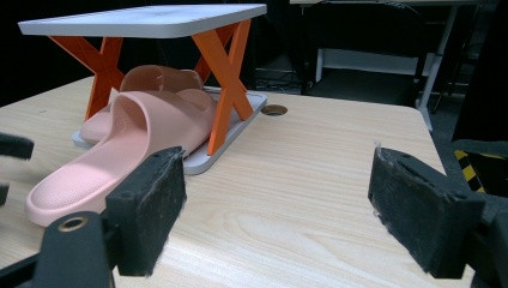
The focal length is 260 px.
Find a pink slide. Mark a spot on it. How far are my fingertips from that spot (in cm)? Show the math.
Where the fingertips would meet: at (274, 159), depth ≈ 11.2 cm
Pink slide: at (161, 119), depth ≈ 29.2 cm
Forward = object depth − fingertip depth = 29.2 − 11.2 = 18.0 cm
Right of the fingertips ≈ -11.2 cm
Down from the fingertips ≈ -3.4 cm
Straight-line distance = √(forward² + right² + down²) = √(18.0² + (-11.2)² + (-3.4)²) = 21.5 cm
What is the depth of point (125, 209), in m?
0.063
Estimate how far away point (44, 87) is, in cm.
100.2
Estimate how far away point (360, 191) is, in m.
0.291
